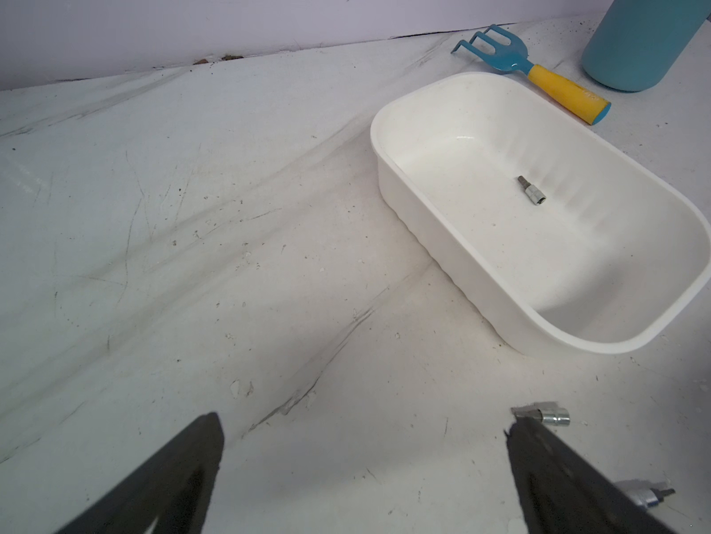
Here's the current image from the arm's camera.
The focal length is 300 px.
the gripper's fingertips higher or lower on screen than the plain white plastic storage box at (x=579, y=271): lower
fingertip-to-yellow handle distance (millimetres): 425
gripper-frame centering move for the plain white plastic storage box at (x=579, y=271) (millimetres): right: 182; down: 35
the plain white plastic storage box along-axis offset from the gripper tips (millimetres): 166
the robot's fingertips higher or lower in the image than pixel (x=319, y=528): higher
